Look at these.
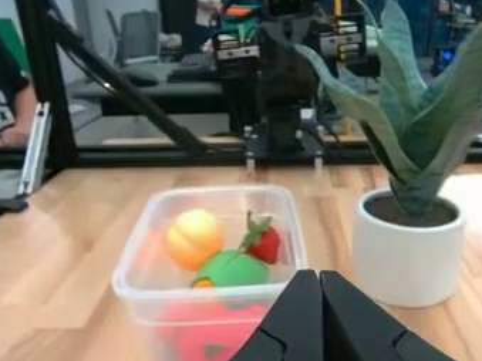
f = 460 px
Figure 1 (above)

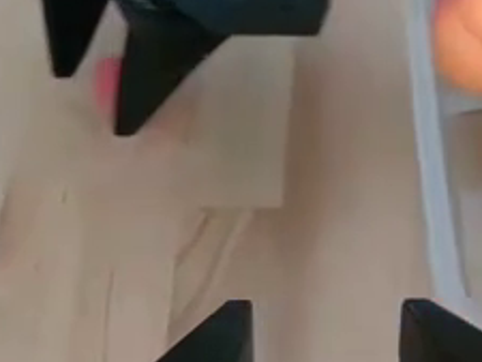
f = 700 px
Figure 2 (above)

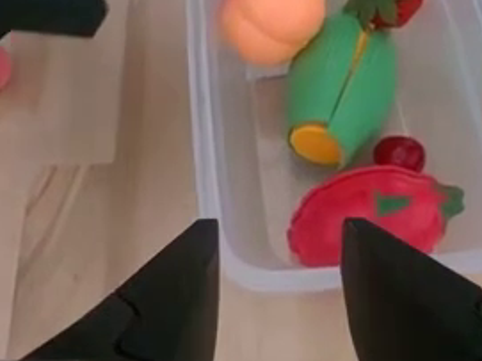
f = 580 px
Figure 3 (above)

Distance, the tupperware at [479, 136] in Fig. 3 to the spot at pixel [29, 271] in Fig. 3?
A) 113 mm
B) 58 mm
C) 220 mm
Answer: C) 220 mm
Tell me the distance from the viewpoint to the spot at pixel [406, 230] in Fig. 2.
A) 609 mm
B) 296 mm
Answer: B) 296 mm
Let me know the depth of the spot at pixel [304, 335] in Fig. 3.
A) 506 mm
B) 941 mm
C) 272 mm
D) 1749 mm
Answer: C) 272 mm
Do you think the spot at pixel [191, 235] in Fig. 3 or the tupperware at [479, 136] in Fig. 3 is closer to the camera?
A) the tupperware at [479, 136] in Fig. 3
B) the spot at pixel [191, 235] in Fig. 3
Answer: B) the spot at pixel [191, 235] in Fig. 3
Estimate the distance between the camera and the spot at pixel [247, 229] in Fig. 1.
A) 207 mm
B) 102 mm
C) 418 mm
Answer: C) 418 mm
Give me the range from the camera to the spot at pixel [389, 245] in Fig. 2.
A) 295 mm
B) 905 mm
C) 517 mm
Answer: A) 295 mm
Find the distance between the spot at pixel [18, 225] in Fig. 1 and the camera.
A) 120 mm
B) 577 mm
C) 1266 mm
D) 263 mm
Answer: B) 577 mm
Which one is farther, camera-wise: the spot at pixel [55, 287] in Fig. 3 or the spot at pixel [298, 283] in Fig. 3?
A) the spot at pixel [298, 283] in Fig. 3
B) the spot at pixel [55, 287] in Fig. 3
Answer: B) the spot at pixel [55, 287] in Fig. 3
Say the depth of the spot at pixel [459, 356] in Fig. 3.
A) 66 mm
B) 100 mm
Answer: A) 66 mm
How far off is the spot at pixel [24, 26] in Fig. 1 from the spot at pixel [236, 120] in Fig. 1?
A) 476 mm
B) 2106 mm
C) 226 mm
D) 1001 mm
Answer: A) 476 mm
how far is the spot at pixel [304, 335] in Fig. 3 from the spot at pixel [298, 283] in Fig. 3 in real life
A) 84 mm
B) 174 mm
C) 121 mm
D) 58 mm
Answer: A) 84 mm
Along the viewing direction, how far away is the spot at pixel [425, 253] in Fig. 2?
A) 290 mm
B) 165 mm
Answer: A) 290 mm
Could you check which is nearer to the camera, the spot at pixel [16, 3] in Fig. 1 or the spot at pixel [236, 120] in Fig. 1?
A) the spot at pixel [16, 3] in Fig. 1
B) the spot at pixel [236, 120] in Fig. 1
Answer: A) the spot at pixel [16, 3] in Fig. 1
